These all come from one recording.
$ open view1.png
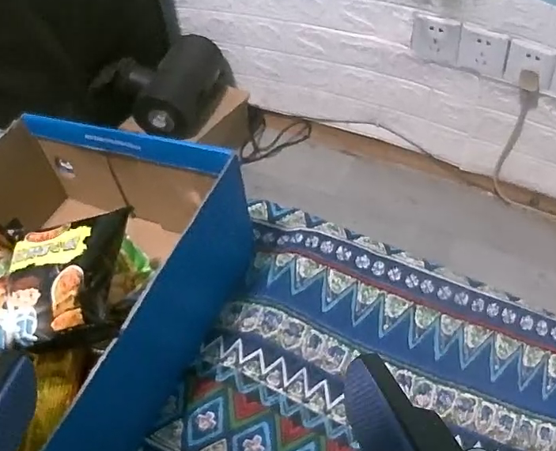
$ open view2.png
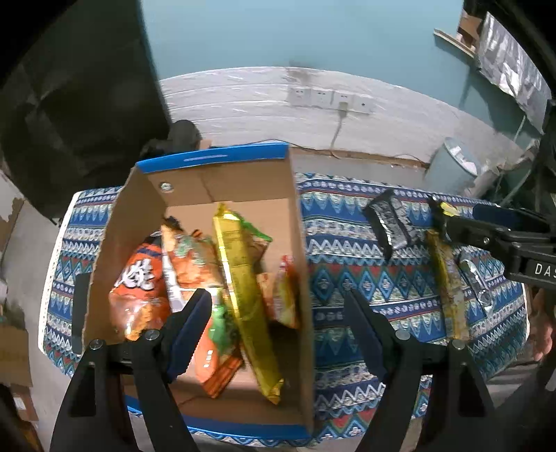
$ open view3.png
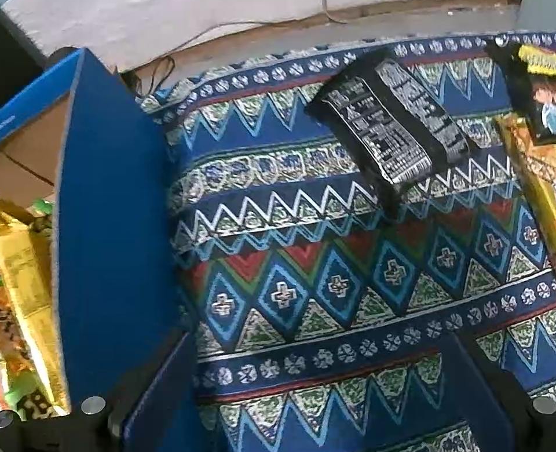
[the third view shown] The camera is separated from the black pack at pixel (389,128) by 8 inches.
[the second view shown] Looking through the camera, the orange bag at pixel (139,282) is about 7 inches away.
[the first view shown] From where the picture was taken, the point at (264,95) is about 41 inches away.
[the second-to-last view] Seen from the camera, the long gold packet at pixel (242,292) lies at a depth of 8 inches.
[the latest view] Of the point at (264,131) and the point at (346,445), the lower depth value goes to the point at (346,445).
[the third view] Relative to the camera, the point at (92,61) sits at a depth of 7 inches.
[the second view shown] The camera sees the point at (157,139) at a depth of 27 inches.
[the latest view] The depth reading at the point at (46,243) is 8 inches.
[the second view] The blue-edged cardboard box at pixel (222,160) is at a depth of 10 inches.
